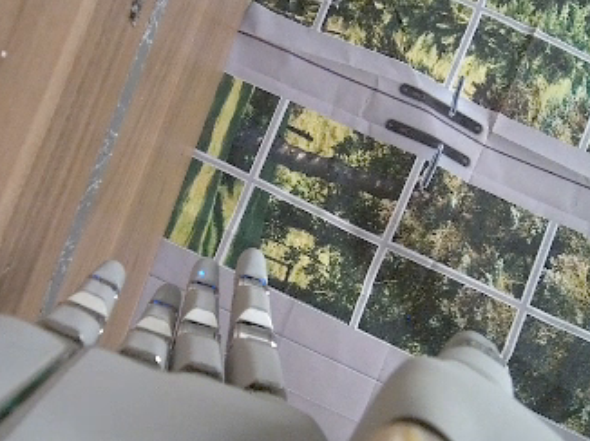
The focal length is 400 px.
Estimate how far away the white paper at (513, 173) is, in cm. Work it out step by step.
Physical size ≈ 9.7 cm
Endpoints: (503, 197), (532, 129)
Apparent size = sqrt((532 - 503)^2 + (197 - 129)^2) = 74 px
Distance from the camera = focal length * physical size / apparent size = 400 * 9.7 / 74 = 52.4 cm
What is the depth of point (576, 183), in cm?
54.7
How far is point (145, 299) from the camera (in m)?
0.535
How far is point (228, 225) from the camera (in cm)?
54.6
